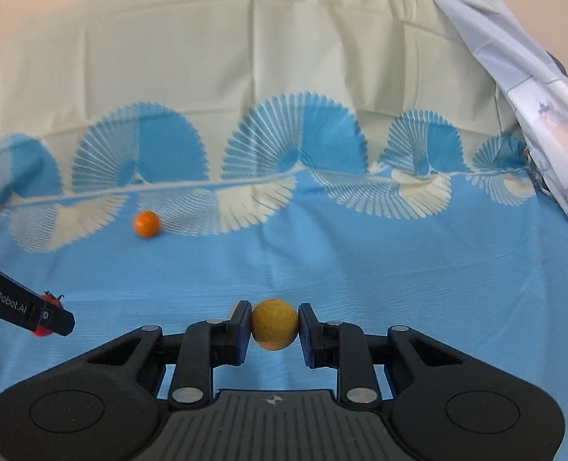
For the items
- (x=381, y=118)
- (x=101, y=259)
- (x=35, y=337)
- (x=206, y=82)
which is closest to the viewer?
(x=35, y=337)

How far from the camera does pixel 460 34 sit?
48.1 centimetres

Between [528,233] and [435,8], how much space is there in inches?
20.38

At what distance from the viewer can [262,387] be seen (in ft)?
0.679

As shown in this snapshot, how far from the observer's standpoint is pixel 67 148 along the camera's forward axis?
0.430 metres

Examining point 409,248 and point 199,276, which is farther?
point 409,248

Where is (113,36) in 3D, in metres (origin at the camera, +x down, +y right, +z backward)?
(-0.355, -0.302, -0.382)

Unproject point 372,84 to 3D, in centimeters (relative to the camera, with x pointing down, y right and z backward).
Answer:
(-27.3, 16.6, -48.6)

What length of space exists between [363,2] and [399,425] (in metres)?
0.643

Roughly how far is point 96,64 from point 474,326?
26.78 inches

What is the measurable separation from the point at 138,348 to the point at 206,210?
0.373m

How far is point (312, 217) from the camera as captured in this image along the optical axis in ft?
1.346

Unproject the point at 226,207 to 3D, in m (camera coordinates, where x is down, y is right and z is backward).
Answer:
(-0.035, -0.086, -0.436)

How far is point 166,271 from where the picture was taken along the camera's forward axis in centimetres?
32.7

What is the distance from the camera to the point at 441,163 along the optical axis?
581 mm

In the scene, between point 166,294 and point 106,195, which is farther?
point 106,195

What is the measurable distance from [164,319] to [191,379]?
0.760ft

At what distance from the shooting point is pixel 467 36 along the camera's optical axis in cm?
46.8

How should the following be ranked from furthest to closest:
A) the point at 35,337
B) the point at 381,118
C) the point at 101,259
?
the point at 381,118
the point at 101,259
the point at 35,337

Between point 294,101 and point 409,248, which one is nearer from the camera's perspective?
point 409,248

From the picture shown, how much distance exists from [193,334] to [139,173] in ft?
1.576

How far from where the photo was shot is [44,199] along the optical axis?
17.31 inches

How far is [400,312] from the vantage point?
26.9 centimetres
